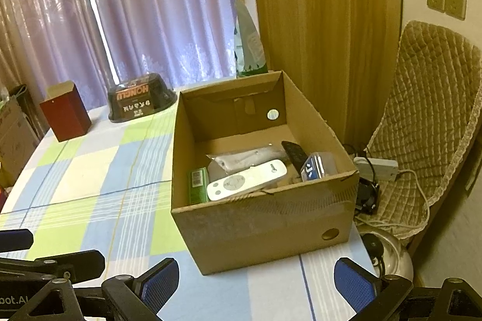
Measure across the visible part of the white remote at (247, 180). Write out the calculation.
Actual span ≈ 11.7 cm
Edge pixels: (207, 194), (286, 168)
Span in the image = √((286 - 207)² + (194 - 168)²) = 83 px
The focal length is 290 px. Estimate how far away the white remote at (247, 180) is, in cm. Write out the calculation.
Distance from the camera = focal length · actual span / span in the image = 290 · 11.7 / 83 = 40.9 cm
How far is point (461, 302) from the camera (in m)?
0.07
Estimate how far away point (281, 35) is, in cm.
80.6
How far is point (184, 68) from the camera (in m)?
1.64
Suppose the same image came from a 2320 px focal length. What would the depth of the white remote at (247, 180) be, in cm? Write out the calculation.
Distance from the camera = focal length · actual span / span in the image = 2320 · 11.7 / 83 = 327.0 cm
